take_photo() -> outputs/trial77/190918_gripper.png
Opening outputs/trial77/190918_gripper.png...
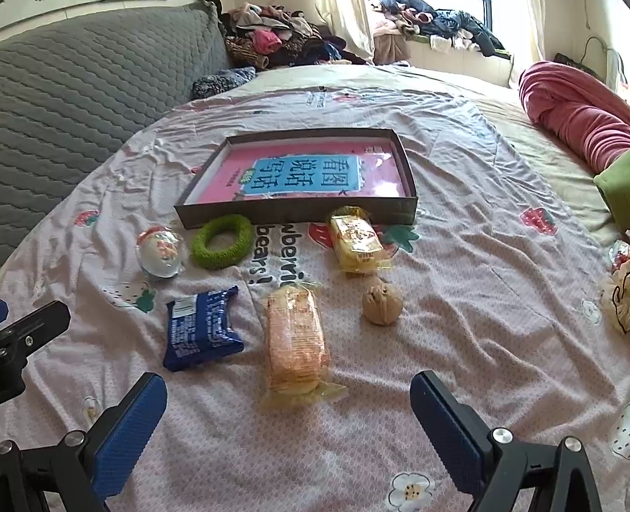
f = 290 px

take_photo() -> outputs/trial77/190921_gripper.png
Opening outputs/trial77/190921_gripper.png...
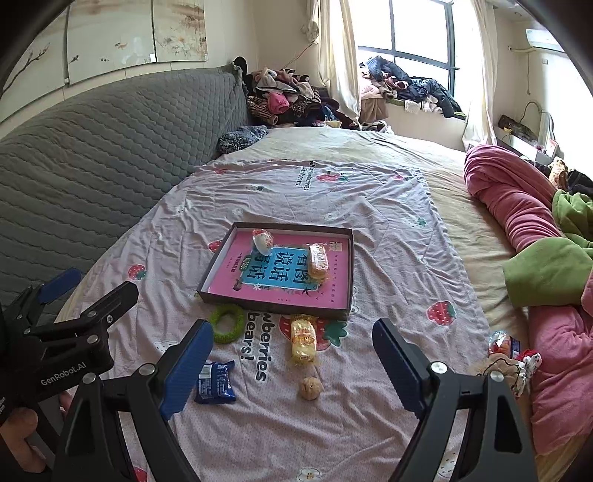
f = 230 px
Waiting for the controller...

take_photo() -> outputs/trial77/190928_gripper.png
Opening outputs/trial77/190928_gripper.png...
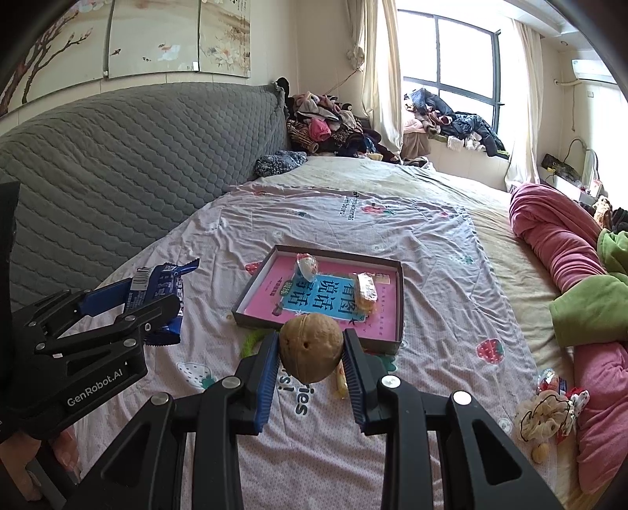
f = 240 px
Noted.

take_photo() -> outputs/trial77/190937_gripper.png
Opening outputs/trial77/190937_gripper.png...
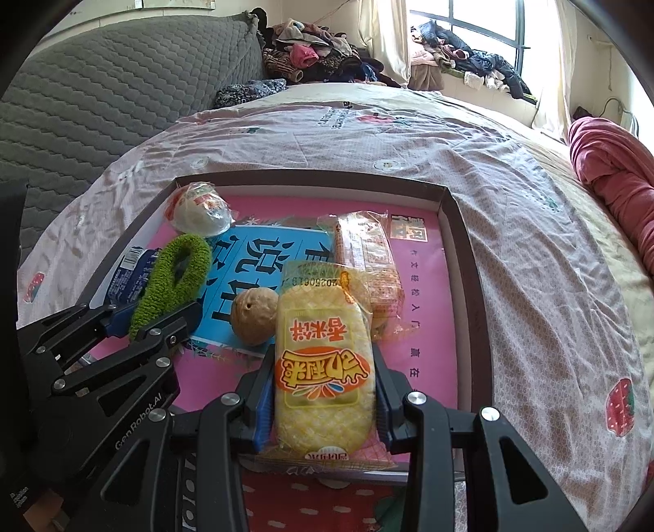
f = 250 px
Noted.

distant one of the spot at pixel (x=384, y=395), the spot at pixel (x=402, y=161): spot at pixel (x=402, y=161)
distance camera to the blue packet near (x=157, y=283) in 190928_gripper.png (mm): 159
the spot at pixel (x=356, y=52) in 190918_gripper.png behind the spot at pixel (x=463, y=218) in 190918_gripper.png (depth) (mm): 1585
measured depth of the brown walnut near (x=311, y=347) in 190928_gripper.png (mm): 104
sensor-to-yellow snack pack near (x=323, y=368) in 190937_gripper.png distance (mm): 92
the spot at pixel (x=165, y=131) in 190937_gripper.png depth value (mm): 507
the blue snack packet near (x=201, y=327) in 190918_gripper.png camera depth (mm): 218
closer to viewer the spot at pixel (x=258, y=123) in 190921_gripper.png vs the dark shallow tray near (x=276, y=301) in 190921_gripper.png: dark shallow tray near (x=276, y=301) in 190921_gripper.png
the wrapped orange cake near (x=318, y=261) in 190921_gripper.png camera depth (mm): 472
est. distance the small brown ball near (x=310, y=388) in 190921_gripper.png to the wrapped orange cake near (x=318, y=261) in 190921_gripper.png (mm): 258
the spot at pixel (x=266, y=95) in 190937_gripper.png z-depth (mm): 847
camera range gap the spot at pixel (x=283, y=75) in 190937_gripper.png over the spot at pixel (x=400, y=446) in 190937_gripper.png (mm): 1016
